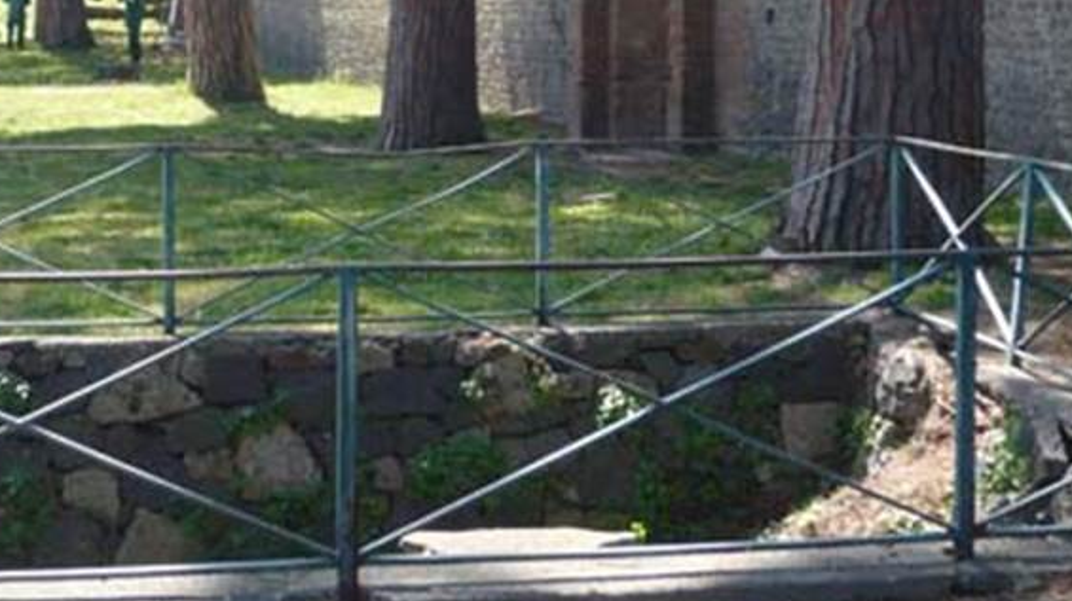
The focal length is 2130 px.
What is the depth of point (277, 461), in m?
8.383
